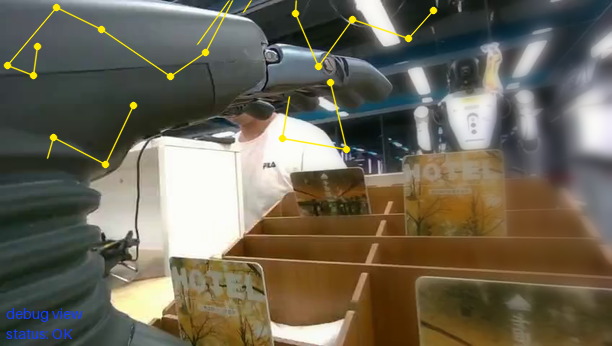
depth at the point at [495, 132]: 197.2 cm.
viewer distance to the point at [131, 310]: 40.7 cm.
